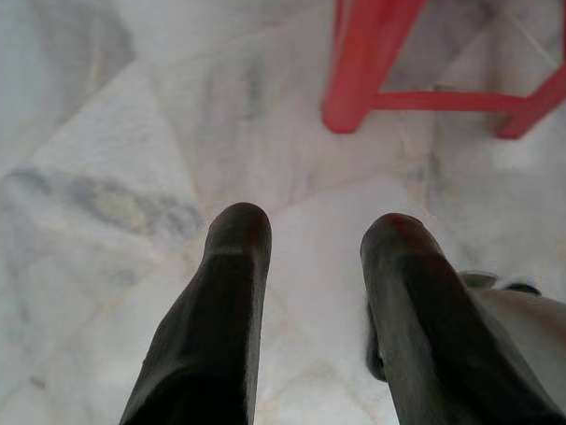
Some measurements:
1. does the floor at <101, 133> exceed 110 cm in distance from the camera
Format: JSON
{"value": false}
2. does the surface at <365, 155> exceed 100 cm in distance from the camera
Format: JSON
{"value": false}
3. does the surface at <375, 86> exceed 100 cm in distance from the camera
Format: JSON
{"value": false}
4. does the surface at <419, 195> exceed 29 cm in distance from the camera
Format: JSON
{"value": true}
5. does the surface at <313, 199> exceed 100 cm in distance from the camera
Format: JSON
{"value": false}
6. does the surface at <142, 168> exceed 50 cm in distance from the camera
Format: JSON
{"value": true}
